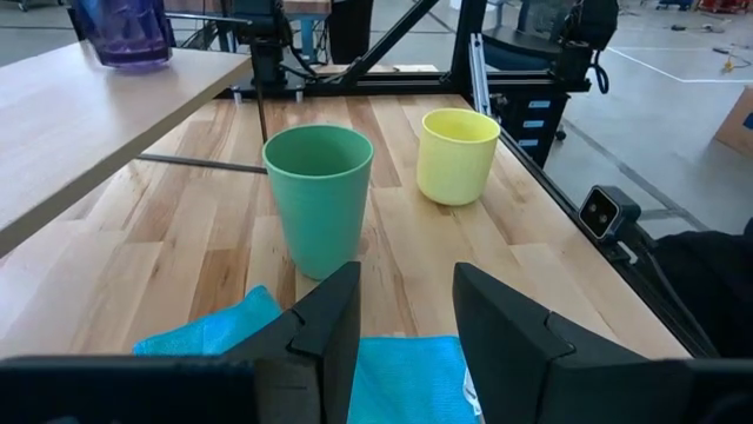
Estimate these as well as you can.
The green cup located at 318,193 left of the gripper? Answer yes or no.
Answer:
yes
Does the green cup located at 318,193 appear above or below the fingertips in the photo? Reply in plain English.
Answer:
The green cup located at 318,193 appears above the fingertips in the photo.
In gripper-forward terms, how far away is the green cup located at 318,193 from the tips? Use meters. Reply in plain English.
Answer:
Looking down the gripper's axis, the fingertips are behind the green cup located at 318,193 by 0.164 meters.
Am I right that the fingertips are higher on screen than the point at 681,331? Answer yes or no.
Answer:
Yes.
